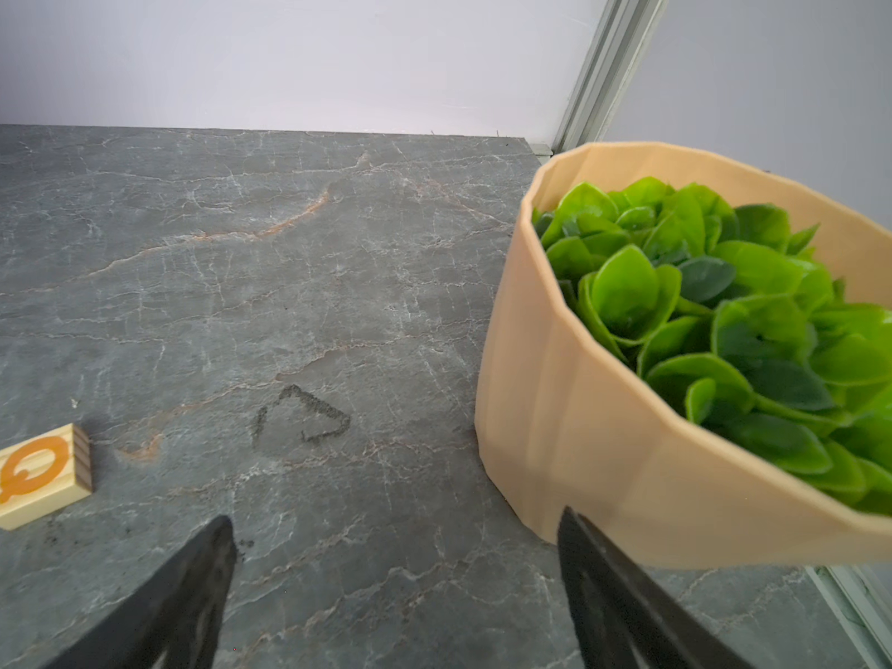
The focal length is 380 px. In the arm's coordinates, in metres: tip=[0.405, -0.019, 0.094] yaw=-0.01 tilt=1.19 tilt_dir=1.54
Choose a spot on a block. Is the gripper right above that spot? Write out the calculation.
Block: at (37, 472)
Where the gripper would land: (384, 594)
Gap right in the picture ≈ -0.149 m
Gap up in the picture ≈ 0.035 m
Picture right, in the arm's axes = (cos(yaw), sin(yaw)) = (cos(-0.01), sin(-0.01)) = (1.000, -0.010)
Picture up, in the arm's axes = (-sin(yaw), cos(yaw)) = (0.010, 1.000)
Move = gap right × picture right + gap up × picture up = -0.149 × (1.000, -0.010) + 0.035 × (0.010, 1.000) = (-0.149, 0.036) m
New position = tip + move = (0.405, -0.019) + (-0.149, 0.036) = (0.256, 0.017) m
Length of the move = √((-0.149)² + 0.036²) = 0.153 m
Lined up (within 0.02 m)? 0.153 ≥ 0.02, so no
